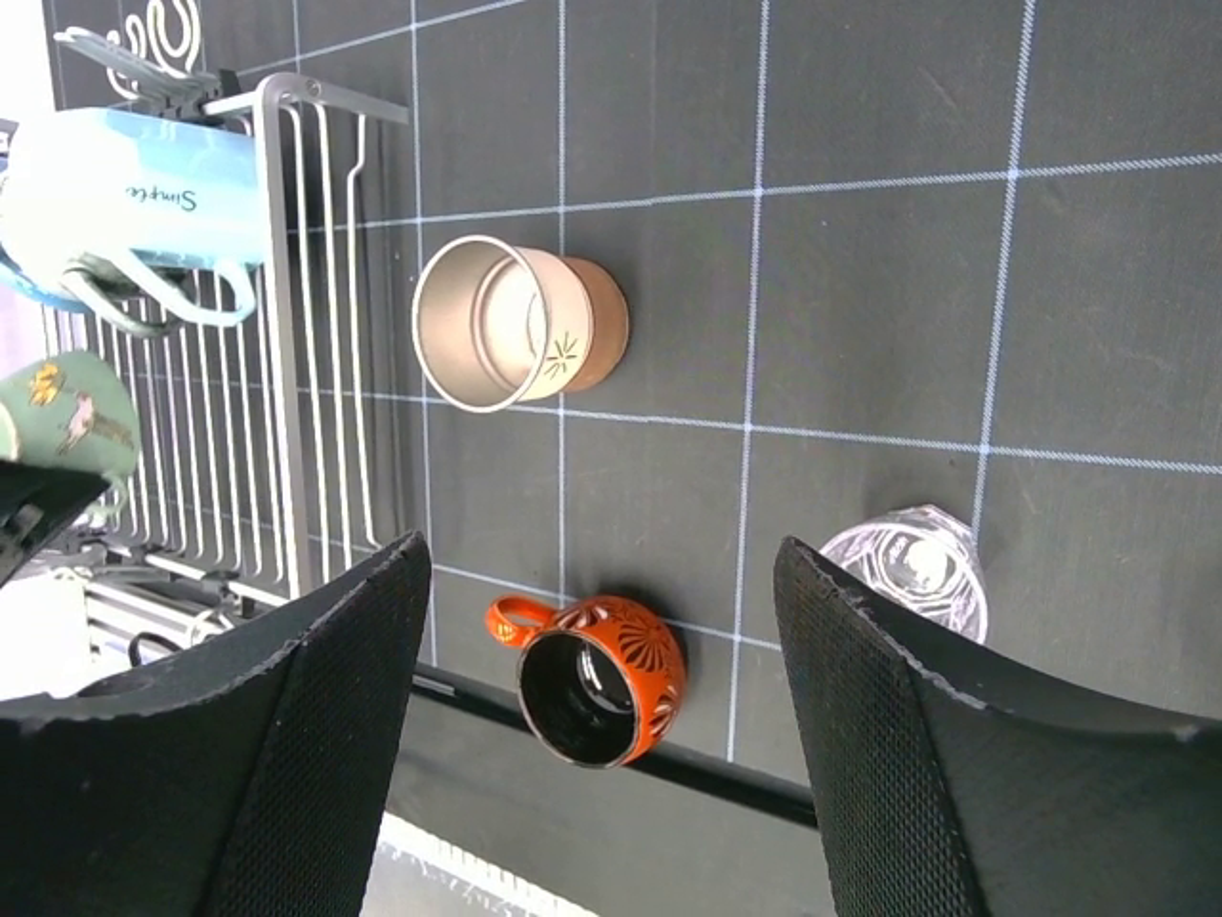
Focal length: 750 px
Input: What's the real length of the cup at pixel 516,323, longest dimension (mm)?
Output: Approx. 104 millimeters
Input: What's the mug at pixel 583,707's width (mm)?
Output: Approx. 85 millimeters
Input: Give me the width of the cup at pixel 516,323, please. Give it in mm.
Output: Approx. 65 millimeters
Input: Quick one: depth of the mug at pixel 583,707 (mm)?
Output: Approx. 401 millimeters
